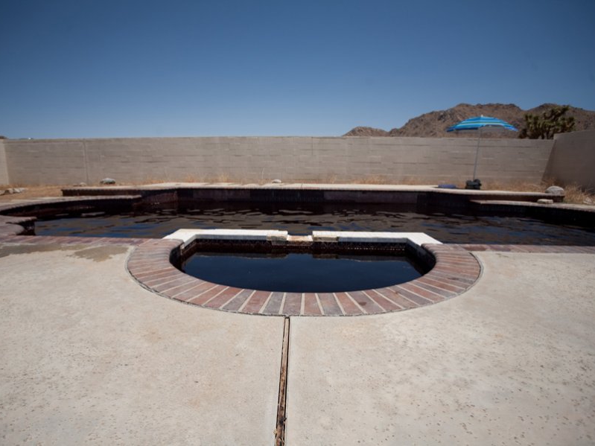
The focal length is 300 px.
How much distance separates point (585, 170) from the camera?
1120 centimetres

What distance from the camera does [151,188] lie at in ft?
31.0

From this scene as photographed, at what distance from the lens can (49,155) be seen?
12.4m

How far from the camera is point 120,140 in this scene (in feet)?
41.2

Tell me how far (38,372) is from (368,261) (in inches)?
142

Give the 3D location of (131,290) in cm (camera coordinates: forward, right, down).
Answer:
(238, -134, 54)

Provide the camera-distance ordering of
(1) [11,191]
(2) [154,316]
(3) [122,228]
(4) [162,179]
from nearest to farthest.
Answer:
(2) [154,316] < (3) [122,228] < (1) [11,191] < (4) [162,179]

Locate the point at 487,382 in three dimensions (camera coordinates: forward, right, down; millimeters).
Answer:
(1490, 906, 764)

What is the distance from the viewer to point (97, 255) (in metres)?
3.23

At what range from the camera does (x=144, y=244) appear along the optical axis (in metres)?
3.61

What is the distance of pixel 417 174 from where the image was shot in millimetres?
13106

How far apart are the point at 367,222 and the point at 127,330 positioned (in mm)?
5829

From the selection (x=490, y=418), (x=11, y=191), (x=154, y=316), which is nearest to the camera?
(x=490, y=418)

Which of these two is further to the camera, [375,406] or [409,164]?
[409,164]

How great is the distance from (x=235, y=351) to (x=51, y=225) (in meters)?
6.68

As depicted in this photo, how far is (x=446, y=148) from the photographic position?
12837 millimetres

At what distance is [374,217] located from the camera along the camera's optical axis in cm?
764

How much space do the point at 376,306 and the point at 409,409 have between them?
93 cm

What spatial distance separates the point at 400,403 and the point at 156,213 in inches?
309

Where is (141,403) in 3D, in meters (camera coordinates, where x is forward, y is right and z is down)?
(1.27, -0.68, 0.78)

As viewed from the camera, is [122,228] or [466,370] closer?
[466,370]

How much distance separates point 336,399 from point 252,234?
326 cm

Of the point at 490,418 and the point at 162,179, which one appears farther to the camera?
the point at 162,179
